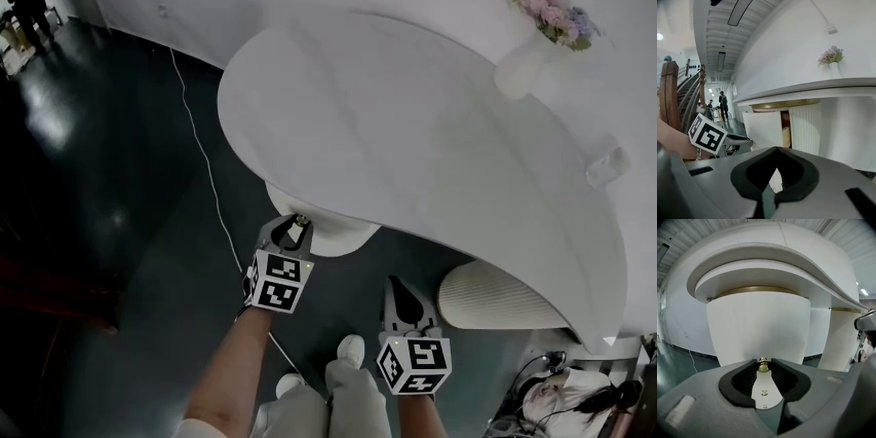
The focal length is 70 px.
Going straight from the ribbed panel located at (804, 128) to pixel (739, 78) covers 2721 mm.
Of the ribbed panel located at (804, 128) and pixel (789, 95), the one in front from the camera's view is pixel (789, 95).
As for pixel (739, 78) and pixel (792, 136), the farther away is pixel (739, 78).
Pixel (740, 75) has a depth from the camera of 2220 mm.
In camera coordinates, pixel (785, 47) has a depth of 721 mm.
